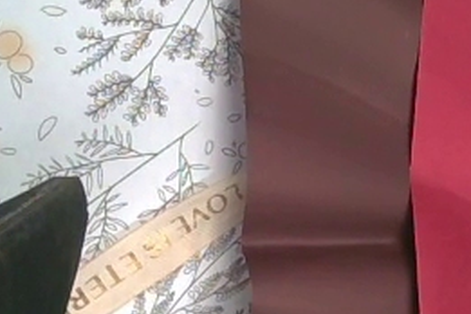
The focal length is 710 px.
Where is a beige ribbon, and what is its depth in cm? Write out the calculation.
Pixel: (136, 262)
Endpoints: (130, 232), (162, 278)
Size in pixels = sqrt((162 - 130)^2 + (278 - 232)^2) = 56 px
True size ≈ 2.5 cm
Depth = focal length * true size / size in pixels = 710 * 2.5 / 56 = 31.7 cm
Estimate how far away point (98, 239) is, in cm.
30.1
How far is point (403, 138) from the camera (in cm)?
35.0
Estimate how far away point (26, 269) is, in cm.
11.9
